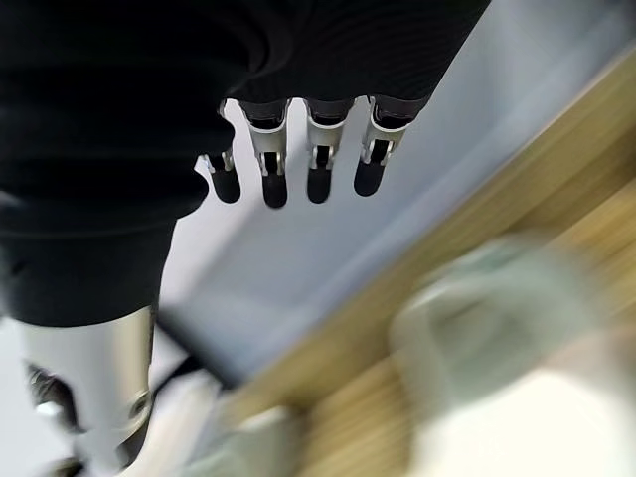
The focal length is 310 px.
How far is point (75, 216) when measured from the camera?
5.2 cm

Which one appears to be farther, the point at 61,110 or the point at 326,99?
the point at 326,99

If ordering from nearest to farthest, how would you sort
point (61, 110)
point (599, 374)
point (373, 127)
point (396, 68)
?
1. point (61, 110)
2. point (396, 68)
3. point (373, 127)
4. point (599, 374)

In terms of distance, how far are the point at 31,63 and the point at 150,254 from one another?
0.04 m

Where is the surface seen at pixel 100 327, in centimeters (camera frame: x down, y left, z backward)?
(1.6, 4.3, -6.7)

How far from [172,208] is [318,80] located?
4.4cm

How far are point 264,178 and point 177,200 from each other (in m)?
0.11

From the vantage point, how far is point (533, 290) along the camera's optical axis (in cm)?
21.5

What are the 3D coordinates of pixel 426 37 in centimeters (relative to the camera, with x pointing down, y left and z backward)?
(-4.5, -2.6, -6.5)

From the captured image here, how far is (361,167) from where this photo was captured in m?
0.15

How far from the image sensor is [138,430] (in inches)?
3.49

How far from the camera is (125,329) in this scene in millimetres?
71

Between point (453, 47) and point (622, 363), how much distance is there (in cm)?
20.9

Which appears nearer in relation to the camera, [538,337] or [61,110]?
[61,110]

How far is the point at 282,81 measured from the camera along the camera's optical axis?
72mm

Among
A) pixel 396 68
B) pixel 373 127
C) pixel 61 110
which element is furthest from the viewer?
pixel 373 127

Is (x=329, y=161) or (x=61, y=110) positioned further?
(x=329, y=161)

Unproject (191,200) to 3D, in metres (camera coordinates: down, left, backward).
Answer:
(-0.011, 0.023, -0.064)

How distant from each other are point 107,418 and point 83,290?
41mm

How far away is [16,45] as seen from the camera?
0.04m

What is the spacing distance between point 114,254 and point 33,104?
0.03 m

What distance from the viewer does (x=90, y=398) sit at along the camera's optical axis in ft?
0.25

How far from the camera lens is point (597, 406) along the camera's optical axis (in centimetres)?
16.7
